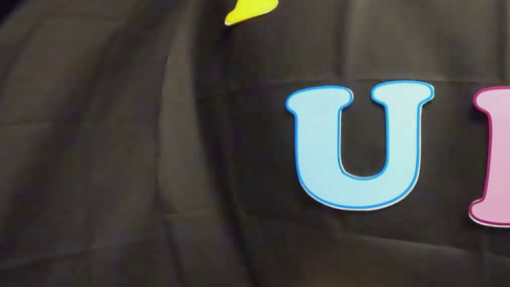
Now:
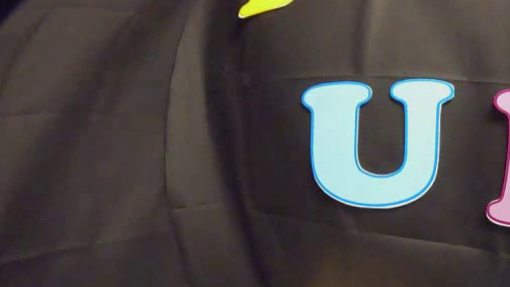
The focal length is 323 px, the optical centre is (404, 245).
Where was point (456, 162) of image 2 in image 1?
[439, 163]
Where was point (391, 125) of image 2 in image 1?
[373, 127]
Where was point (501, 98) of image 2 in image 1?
[480, 97]
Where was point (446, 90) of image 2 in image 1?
[426, 91]
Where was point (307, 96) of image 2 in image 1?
[291, 101]
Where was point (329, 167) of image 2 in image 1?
[314, 171]
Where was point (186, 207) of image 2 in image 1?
[178, 212]
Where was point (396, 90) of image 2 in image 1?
[377, 93]
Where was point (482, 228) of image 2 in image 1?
[465, 228]
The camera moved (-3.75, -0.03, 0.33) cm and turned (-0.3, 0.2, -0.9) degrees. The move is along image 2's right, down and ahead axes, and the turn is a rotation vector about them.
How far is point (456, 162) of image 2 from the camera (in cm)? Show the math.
Same point in image 1: (439, 163)
Lens distortion: too large to triangulate
Depth ≈ 63.1 cm
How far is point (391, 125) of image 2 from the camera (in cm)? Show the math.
Same point in image 1: (373, 127)
Lens distortion: too large to triangulate
Depth ≈ 63.6 cm
